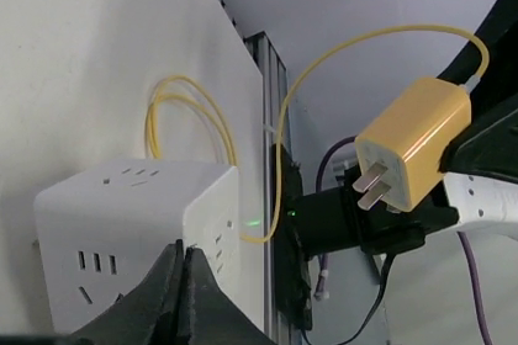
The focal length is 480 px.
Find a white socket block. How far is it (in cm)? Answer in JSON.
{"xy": [106, 221], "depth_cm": 15.9}
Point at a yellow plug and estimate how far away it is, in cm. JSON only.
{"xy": [400, 147], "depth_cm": 19.4}
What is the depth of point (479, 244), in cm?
120.5
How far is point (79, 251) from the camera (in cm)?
16.7
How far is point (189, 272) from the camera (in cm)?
11.7
